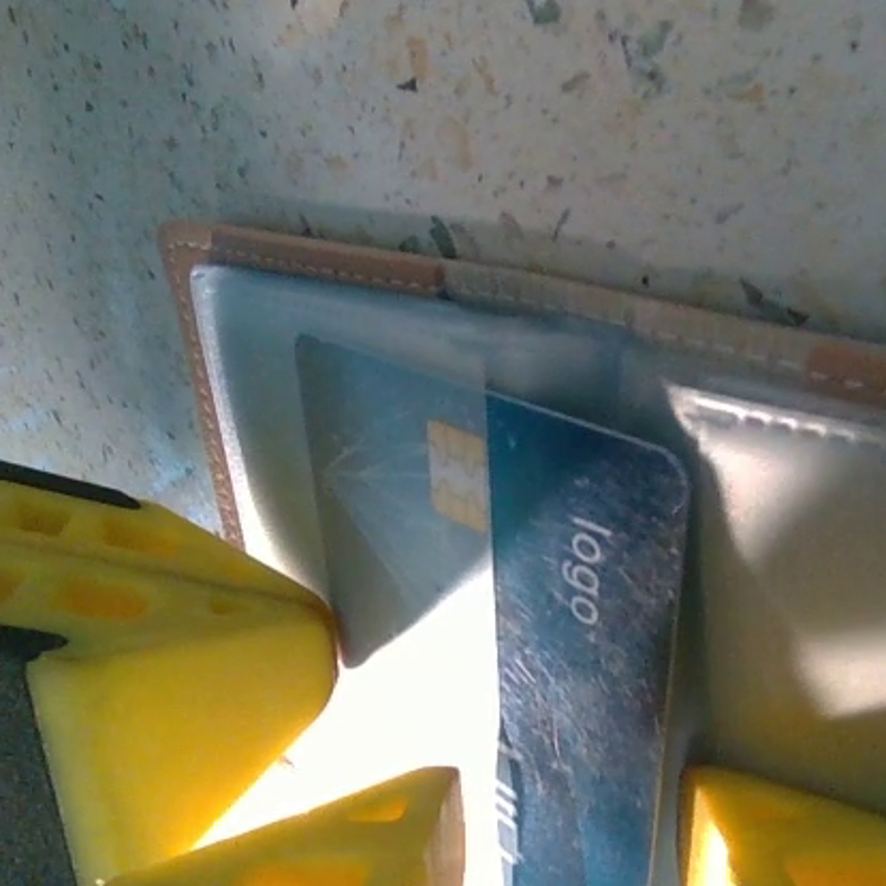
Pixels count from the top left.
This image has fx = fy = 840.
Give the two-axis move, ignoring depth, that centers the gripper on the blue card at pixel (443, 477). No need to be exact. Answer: left: 1 centimeter; up: 3 centimeters
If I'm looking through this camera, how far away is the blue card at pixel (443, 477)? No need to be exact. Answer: approximately 9 centimeters
